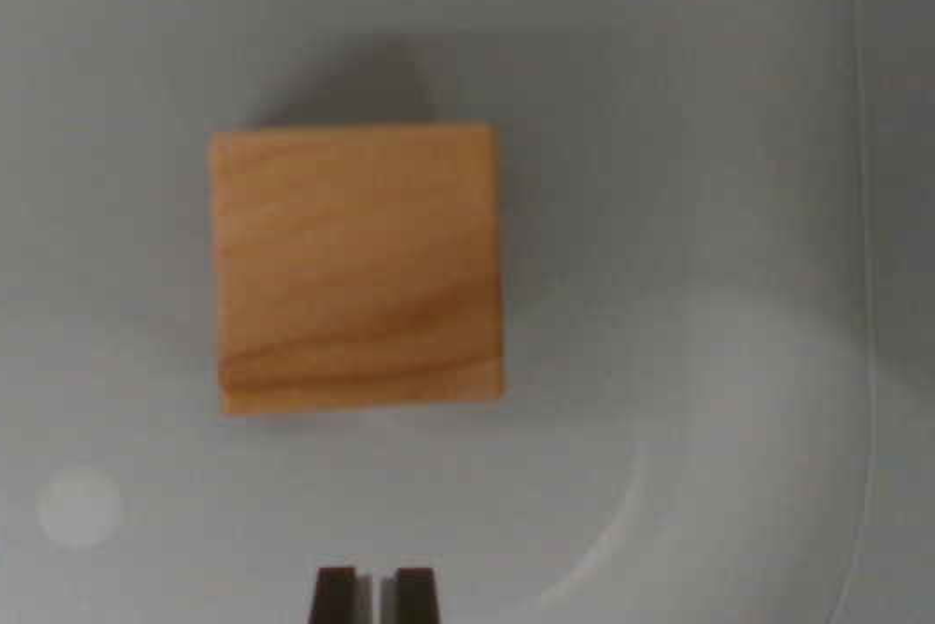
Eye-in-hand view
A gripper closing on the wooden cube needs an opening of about 4 cm.
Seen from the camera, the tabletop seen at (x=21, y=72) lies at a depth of 20 cm.
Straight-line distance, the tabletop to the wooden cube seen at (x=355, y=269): 8 cm.
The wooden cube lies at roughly 16 cm from the camera.
